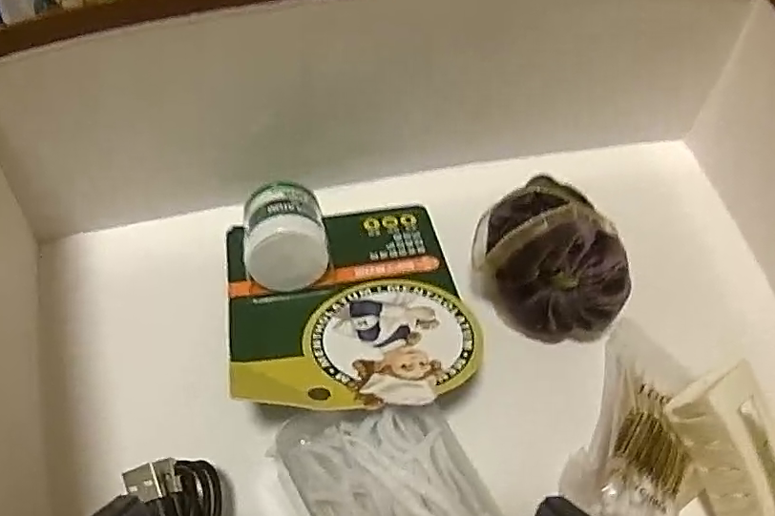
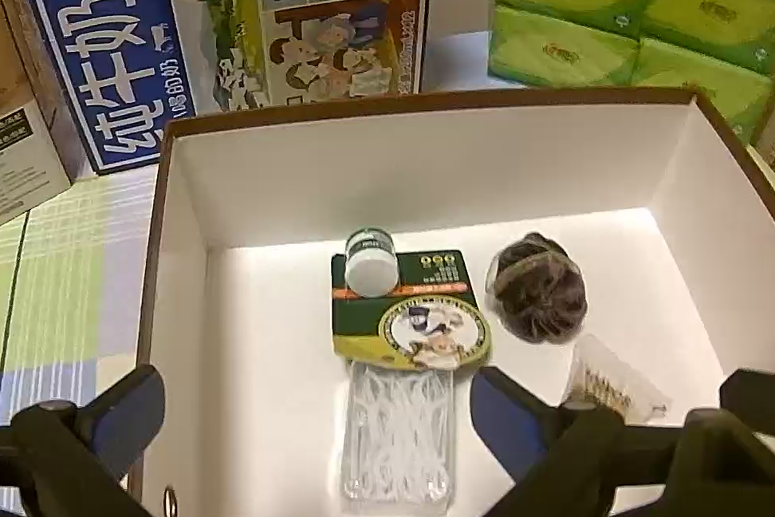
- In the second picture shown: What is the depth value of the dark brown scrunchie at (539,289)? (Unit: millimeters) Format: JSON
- {"estimate_mm": 326}
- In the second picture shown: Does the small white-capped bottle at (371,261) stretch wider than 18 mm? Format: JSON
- {"estimate": true}
